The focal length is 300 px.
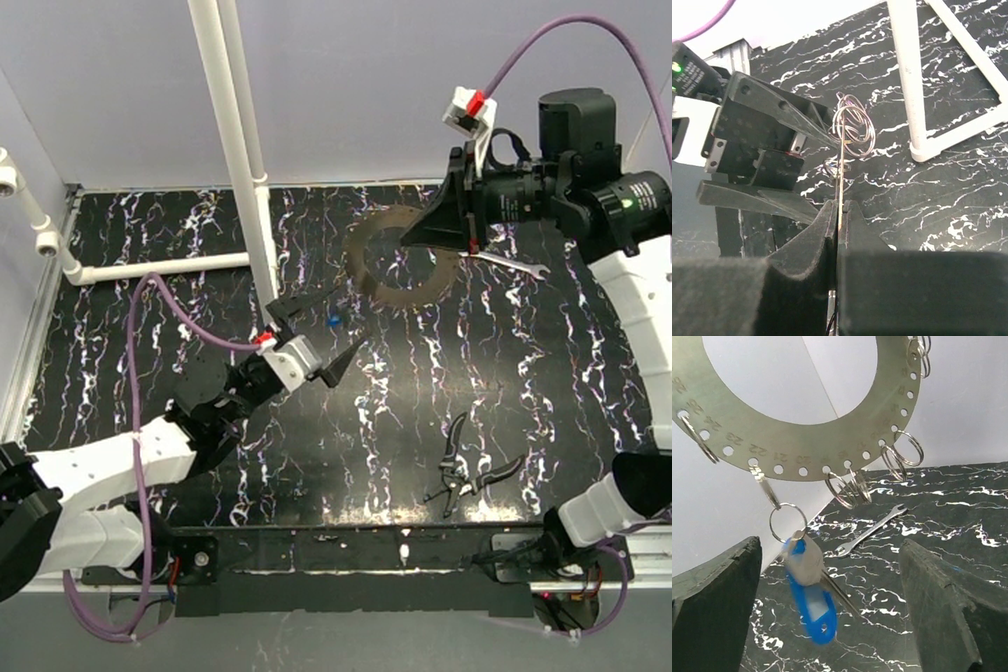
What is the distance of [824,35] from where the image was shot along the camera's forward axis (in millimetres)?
754

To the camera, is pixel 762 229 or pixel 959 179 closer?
pixel 959 179

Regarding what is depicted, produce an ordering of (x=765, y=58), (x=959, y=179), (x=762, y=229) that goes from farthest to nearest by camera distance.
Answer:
(x=765, y=58) → (x=762, y=229) → (x=959, y=179)

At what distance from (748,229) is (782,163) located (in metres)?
0.35

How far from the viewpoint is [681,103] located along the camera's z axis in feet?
0.84

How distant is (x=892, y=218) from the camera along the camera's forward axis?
0.53m

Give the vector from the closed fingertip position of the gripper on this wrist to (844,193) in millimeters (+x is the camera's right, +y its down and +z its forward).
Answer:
(9, 30, 431)

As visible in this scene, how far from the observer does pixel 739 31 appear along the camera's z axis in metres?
0.81

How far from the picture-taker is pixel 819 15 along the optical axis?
77.9 centimetres

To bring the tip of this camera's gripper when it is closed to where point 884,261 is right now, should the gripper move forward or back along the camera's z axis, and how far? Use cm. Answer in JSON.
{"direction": "back", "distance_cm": 11.6}

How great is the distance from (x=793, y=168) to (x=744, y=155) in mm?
54

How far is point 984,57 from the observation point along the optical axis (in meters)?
0.57

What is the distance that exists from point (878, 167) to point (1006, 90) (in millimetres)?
272

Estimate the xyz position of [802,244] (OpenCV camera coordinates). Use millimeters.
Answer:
(-11, 23, 90)

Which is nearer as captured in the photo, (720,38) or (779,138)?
(779,138)

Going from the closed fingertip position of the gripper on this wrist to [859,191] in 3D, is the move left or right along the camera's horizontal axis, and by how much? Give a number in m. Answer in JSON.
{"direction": "right", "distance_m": 0.036}

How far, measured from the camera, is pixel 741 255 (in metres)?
0.59

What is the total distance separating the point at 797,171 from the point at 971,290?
0.31m

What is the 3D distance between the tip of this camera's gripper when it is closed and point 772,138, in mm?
169

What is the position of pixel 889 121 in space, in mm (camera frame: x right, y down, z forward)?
(102, -94, 609)

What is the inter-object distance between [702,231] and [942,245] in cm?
48.0

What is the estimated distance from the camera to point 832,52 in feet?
2.38

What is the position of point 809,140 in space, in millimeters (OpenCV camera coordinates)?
(-63, -58, 649)

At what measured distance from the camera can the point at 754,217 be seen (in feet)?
2.04

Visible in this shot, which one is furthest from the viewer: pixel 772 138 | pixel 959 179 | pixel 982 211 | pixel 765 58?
pixel 765 58

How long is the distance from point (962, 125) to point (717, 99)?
41.0 centimetres

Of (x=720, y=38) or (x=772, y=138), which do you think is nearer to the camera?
(x=772, y=138)
